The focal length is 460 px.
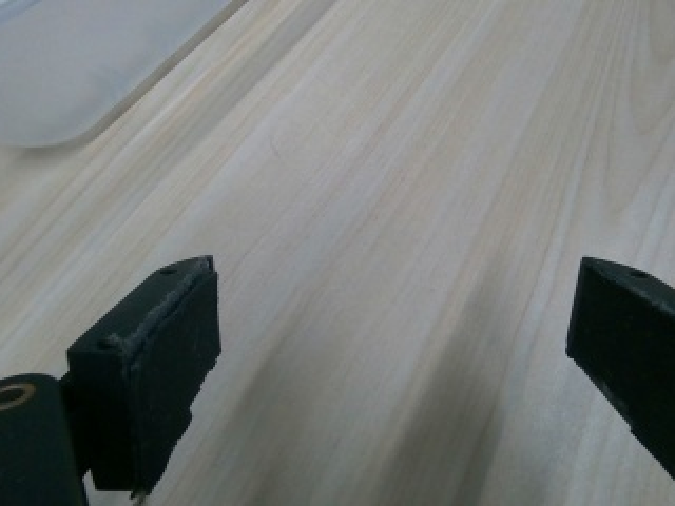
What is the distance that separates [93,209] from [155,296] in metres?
0.082

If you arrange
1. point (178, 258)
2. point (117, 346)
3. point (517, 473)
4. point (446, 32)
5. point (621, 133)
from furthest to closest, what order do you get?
1. point (446, 32)
2. point (621, 133)
3. point (178, 258)
4. point (517, 473)
5. point (117, 346)

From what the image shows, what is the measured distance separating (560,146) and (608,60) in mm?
54

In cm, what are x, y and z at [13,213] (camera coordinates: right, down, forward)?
(-9.9, -1.2, 14.2)

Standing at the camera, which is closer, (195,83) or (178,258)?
(178,258)

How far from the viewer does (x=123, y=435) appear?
0.067 meters

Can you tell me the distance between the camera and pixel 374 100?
166mm

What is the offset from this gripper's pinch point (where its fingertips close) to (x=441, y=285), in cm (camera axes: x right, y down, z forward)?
(1.7, 0.2, 2.1)

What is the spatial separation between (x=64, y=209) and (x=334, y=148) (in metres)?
0.087

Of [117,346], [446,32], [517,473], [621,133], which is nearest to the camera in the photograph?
[117,346]

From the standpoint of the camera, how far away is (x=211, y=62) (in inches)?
6.80

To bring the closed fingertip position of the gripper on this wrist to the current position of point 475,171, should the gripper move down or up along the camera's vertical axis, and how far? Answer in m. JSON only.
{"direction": "up", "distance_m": 0.035}

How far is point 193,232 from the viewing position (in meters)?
0.141

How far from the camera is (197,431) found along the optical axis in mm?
116

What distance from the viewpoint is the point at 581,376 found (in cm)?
12.3

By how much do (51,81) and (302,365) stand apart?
0.339 feet

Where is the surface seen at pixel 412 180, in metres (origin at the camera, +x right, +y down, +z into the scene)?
(0.025, -0.024, 0.151)

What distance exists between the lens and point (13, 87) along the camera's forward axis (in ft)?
0.396

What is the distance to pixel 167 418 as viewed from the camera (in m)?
0.076

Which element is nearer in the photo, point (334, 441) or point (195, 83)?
point (334, 441)

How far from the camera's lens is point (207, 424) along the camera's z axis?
11.7 centimetres

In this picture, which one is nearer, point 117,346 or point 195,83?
point 117,346

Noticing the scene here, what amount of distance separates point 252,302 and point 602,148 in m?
0.131

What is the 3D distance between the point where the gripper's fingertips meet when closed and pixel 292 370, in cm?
3.7

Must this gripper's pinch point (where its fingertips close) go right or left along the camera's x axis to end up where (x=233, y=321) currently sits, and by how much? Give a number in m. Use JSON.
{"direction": "left", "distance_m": 0.043}

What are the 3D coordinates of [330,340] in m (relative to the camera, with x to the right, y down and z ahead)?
(-0.002, 0.024, 0.127)

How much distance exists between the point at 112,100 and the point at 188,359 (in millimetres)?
108
